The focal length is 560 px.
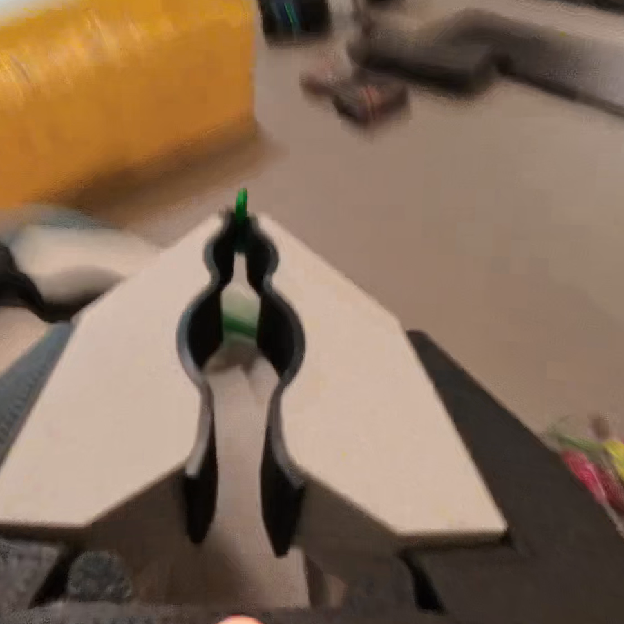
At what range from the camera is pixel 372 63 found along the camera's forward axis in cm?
53.8

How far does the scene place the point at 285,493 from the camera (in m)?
0.075

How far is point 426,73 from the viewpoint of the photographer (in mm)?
516

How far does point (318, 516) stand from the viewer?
0.073 meters

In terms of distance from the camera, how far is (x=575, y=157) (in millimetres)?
437

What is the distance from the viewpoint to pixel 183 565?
250mm
